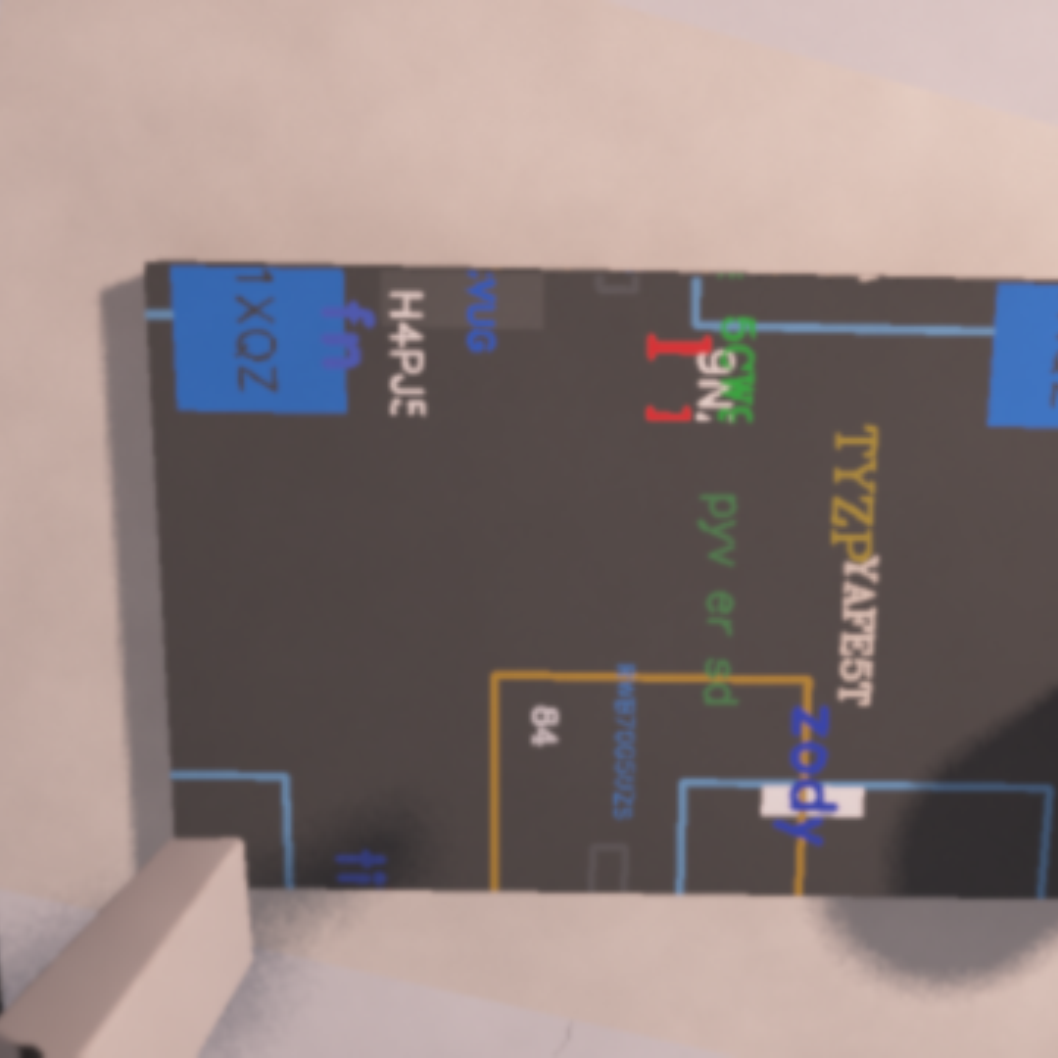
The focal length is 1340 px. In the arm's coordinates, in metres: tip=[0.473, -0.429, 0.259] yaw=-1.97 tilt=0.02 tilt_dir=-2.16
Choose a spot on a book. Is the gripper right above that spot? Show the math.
Book: at (630, 574)
Spot straight below the gripper: (653, 574)
Error right in the image ≈ -0.005 m
Error up in the image ≈ 0.000 m
Image right, in the arm's axes = (cos(yaw), sin(yaw)) = (cos(-1.97), sin(-1.97)) = (-0.389, -0.921)
Image up, in the arm's axes = (-sin(yaw), cos(yaw)) = (0.921, -0.389)
Move = error right × image right + error up × image up = -0.005 × (-0.389, -0.921) + 0.000 × (0.921, -0.389) = (0.002, 0.005) m
Goal = tip + move = (0.473, -0.429) + (0.002, 0.005) = (0.475, -0.424) m
Distance to move = √(0.002² + 0.005²) = 0.005 m
Lined up (within 0.02 m)? 0.005 < 0.02, so yes
